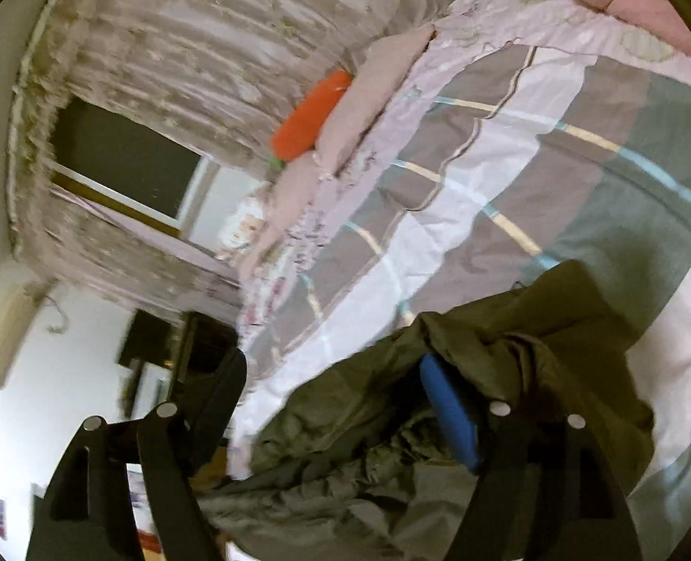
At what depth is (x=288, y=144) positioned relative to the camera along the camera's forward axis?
1154 mm

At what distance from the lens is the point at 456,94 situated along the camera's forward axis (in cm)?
50.0

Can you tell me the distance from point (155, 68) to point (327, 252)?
3.983 ft

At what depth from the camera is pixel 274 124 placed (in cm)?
117.3

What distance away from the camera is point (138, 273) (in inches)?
57.27

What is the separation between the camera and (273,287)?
998 mm

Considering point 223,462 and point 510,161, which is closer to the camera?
point 510,161

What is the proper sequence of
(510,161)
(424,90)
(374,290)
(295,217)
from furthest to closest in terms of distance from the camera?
(295,217), (424,90), (374,290), (510,161)

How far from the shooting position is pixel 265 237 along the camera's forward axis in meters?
1.157

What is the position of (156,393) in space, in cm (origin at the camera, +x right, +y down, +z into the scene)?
(-109.1, 66.1, 132.7)

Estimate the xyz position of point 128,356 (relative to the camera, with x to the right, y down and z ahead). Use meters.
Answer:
(-1.512, 0.540, 1.559)

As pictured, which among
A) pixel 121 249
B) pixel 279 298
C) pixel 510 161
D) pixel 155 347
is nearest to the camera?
pixel 510 161

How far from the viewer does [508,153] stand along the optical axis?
1.129 feet

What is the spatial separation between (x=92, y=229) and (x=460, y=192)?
1889 mm

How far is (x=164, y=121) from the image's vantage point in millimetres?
1021

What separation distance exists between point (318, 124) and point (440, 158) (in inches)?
30.92

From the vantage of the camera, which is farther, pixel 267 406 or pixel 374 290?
pixel 267 406

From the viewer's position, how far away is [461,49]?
536 mm

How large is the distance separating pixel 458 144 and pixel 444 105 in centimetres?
16.1

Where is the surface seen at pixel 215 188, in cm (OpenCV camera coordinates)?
(-69.1, -49.1, 137.6)

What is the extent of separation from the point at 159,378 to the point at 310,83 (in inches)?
69.89

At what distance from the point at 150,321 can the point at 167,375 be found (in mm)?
633

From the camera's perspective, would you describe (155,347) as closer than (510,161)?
No
